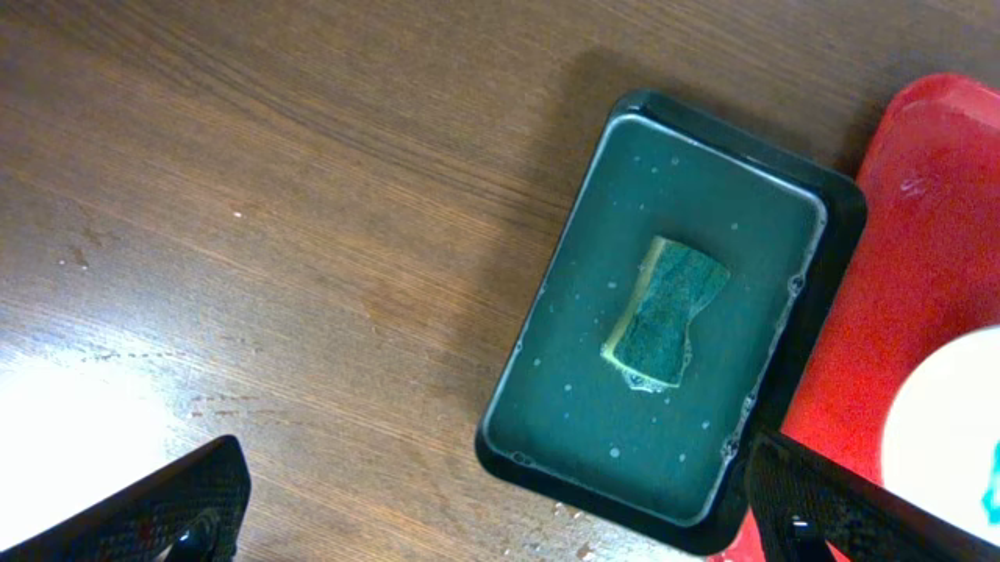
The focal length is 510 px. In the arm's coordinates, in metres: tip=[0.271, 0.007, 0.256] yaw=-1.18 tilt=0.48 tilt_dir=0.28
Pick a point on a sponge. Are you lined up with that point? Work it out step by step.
Sponge: at (682, 278)
Spot straight below the gripper: (479, 337)
Offset right in the picture ≈ 0.137 m
Offset up in the picture ≈ 0.042 m
Picture right, in the arm's axes = (cos(yaw), sin(yaw)) = (cos(-1.18), sin(-1.18)) = (0.381, -0.925)
Picture up, in the arm's axes = (-sin(yaw), cos(yaw)) = (0.925, 0.381)
Move = offset right × picture right + offset up × picture up = 0.137 × (0.381, -0.925) + 0.042 × (0.925, 0.381) = (0.091, -0.111) m
Target = tip + move = (0.271, 0.007) + (0.091, -0.111) = (0.362, -0.104) m
Length of the move = √(0.091² + (-0.111)²) = 0.144 m
Lined up (within 0.02 m)? 0.144 ≥ 0.02, so no
